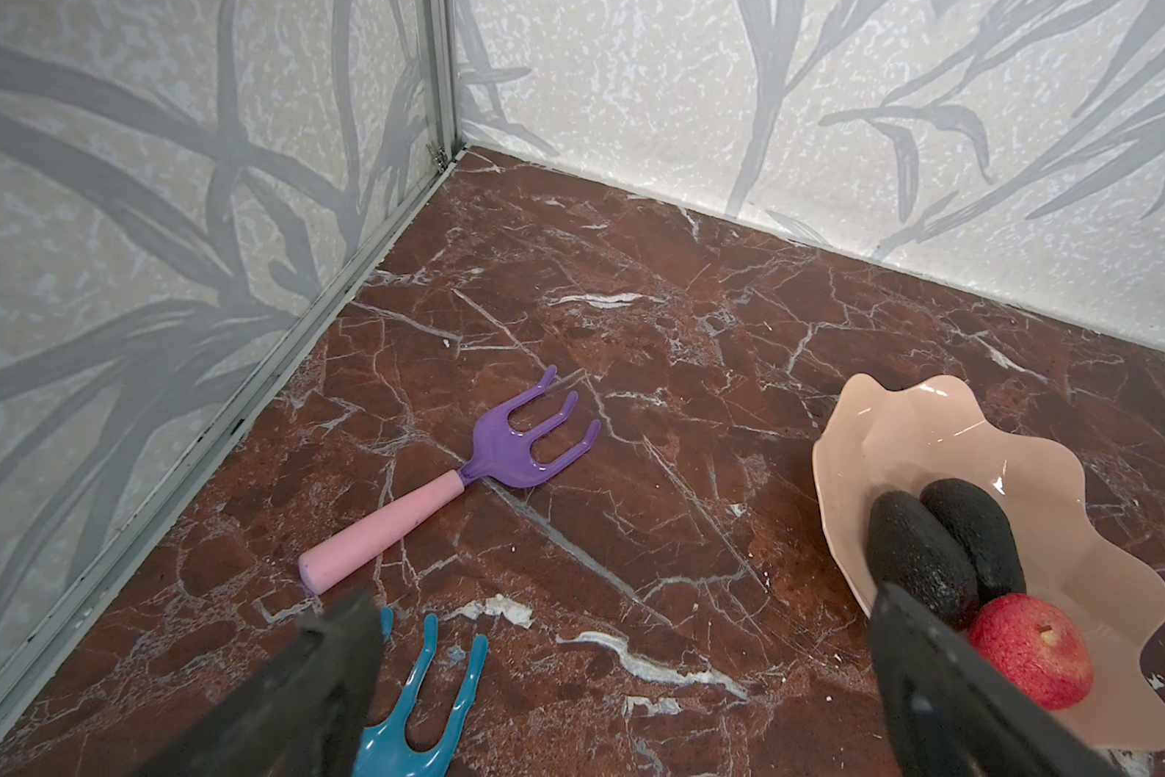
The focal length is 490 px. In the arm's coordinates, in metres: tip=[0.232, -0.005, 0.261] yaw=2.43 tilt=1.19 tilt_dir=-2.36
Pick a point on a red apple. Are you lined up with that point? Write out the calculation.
Red apple: pixel (1025, 634)
Where the gripper would land if lowered straight down: (533, 741)
Error right in the picture ≈ 0.285 m
Error up in the picture ≈ 0.042 m
Picture right, in the arm's axes = (cos(yaw), sin(yaw)) = (cos(2.43), sin(2.43)) = (-0.757, 0.653)
Picture up, in the arm's axes = (-sin(yaw), cos(yaw)) = (-0.653, -0.757)
Move = error right × picture right + error up × picture up = 0.285 × (-0.757, 0.653) + 0.042 × (-0.653, -0.757) = (-0.243, 0.154) m
Goal = tip + move = (0.232, -0.005) + (-0.243, 0.154) = (-0.011, 0.149) m
Length of the move = √((-0.243)² + 0.154²) = 0.288 m
Lined up (within 0.02 m)? 0.288 ≥ 0.02, so no
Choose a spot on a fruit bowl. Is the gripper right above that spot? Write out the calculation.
Fruit bowl: pixel (917, 435)
Where the gripper would land if lowered straight down: (533, 741)
Error right in the picture ≈ 0.308 m
Error up in the picture ≈ 0.194 m
Picture right, in the arm's axes = (cos(yaw), sin(yaw)) = (cos(2.43), sin(2.43)) = (-0.757, 0.653)
Picture up, in the arm's axes = (-sin(yaw), cos(yaw)) = (-0.653, -0.757)
Move = error right × picture right + error up × picture up = 0.308 × (-0.757, 0.653) + 0.194 × (-0.653, -0.757) = (-0.360, 0.054) m
Goal = tip + move = (0.232, -0.005) + (-0.360, 0.054) = (-0.128, 0.049) m
Length of the move = √((-0.360)² + 0.054²) = 0.364 m
Lined up (within 0.02 m)? 0.364 ≥ 0.02, so no
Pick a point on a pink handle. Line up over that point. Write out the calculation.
Pink handle: pixel (329, 561)
Where the gripper would land if lowered straight down: (533, 741)
Error right in the picture ≈ -0.132 m
Error up in the picture ≈ 0.079 m
Picture right, in the arm's axes = (cos(yaw), sin(yaw)) = (cos(2.43), sin(2.43)) = (-0.757, 0.653)
Picture up, in the arm's axes = (-sin(yaw), cos(yaw)) = (-0.653, -0.757)
Move = error right × picture right + error up × picture up = -0.132 × (-0.757, 0.653) + 0.079 × (-0.653, -0.757) = (0.048, -0.146) m
Goal = tip + move = (0.232, -0.005) + (0.048, -0.146) = (0.280, -0.151) m
Length of the move = √(0.048² + (-0.146)²) = 0.154 m
Lined up before the move (within 0.02 m)? 0.154 ≥ 0.02, so no
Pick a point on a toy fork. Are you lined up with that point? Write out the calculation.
Toy fork: pixel (501, 460)
Where the gripper would land if lowered straight down: (533, 741)
Error right in the picture ≈ -0.042 m
Error up in the picture ≈ 0.156 m
Picture right, in the arm's axes = (cos(yaw), sin(yaw)) = (cos(2.43), sin(2.43)) = (-0.757, 0.653)
Picture up, in the arm's axes = (-sin(yaw), cos(yaw)) = (-0.653, -0.757)
Move = error right × picture right + error up × picture up = -0.042 × (-0.757, 0.653) + 0.156 × (-0.653, -0.757) = (-0.070, -0.146) m
Goal = tip + move = (0.232, -0.005) + (-0.070, -0.146) = (0.162, -0.151) m
Length of the move = √((-0.070)² + (-0.146)²) = 0.162 m
Lined up (within 0.02 m)? 0.162 ≥ 0.02, so no
